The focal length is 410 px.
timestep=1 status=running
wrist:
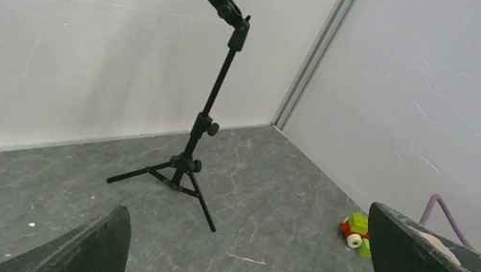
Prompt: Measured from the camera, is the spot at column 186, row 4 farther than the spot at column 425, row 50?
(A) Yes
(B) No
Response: (B) No

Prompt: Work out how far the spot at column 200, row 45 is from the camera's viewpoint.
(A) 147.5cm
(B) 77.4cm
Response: (B) 77.4cm

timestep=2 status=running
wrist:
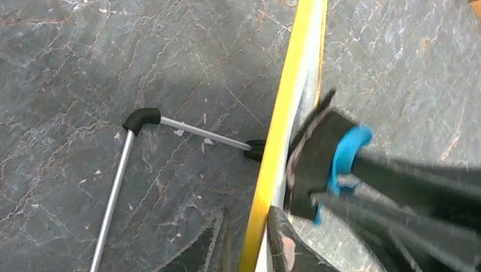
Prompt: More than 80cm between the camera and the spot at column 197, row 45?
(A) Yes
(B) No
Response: (B) No

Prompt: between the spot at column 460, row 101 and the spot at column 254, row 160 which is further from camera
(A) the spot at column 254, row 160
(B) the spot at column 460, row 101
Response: (B) the spot at column 460, row 101

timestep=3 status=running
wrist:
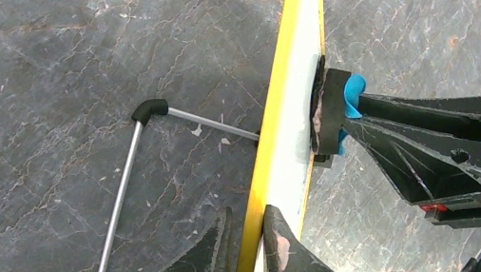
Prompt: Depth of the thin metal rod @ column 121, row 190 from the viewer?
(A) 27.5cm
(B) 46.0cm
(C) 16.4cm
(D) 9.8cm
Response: (A) 27.5cm

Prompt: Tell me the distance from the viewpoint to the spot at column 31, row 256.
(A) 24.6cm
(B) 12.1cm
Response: (A) 24.6cm

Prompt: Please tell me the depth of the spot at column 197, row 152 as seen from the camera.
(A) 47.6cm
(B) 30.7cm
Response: (B) 30.7cm

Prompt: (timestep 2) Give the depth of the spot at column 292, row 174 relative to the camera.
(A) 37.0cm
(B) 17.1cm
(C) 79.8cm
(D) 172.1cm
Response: (B) 17.1cm

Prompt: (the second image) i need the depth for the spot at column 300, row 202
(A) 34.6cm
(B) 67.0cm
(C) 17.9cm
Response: (C) 17.9cm

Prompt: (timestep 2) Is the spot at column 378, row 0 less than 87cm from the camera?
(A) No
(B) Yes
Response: (B) Yes

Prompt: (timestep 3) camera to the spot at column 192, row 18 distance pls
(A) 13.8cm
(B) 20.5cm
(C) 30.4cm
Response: (C) 30.4cm

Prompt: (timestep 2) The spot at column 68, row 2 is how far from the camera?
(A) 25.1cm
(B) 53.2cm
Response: (A) 25.1cm

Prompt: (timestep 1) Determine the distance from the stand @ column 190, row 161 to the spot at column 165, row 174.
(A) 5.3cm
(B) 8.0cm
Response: (B) 8.0cm

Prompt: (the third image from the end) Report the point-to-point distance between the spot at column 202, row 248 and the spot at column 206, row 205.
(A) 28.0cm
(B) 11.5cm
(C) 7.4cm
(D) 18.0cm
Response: (C) 7.4cm

